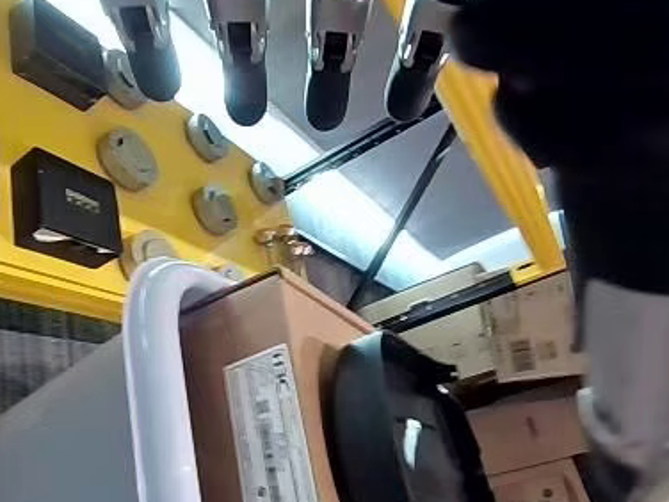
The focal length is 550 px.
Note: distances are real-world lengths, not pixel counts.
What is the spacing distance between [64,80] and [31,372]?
415 mm

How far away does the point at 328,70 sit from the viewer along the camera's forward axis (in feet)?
0.623

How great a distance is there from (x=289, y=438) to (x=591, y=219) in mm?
244

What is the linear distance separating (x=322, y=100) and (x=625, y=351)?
13.6 centimetres

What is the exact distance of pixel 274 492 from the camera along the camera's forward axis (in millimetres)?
278

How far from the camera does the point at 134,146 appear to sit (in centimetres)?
83.4

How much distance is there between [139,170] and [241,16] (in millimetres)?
731

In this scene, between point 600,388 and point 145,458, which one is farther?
point 145,458

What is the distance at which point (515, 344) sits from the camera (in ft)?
4.999

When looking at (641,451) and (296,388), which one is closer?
(641,451)

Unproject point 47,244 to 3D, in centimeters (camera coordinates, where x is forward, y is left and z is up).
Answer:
(61.0, 32.8, 0.7)

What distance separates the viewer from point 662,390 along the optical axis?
3.91 inches

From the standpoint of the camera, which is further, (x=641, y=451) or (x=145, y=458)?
(x=145, y=458)

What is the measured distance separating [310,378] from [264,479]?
0.064m

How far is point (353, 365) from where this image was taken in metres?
0.340

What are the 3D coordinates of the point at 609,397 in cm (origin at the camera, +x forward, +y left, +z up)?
(11.1, -5.5, -3.0)

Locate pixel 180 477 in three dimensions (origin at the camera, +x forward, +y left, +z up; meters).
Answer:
(0.258, 0.077, -0.113)

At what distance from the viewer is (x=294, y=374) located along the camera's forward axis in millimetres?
303

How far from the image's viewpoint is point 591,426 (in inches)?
4.98

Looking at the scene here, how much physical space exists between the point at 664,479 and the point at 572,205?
95 mm

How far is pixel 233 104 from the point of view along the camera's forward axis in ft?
0.636
